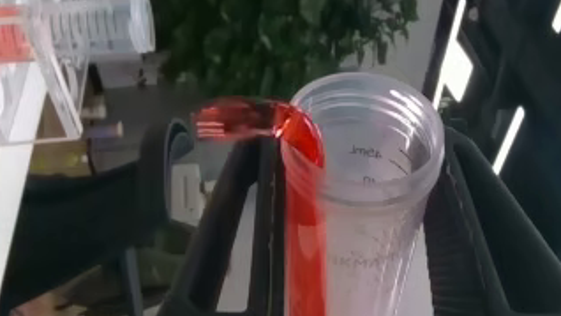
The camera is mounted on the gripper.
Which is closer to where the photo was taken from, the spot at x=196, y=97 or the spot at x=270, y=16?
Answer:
spot at x=270, y=16
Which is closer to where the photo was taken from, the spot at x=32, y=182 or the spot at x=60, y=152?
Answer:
spot at x=32, y=182
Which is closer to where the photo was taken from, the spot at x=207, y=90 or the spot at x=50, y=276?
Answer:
spot at x=50, y=276
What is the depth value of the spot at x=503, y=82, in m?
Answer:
4.66
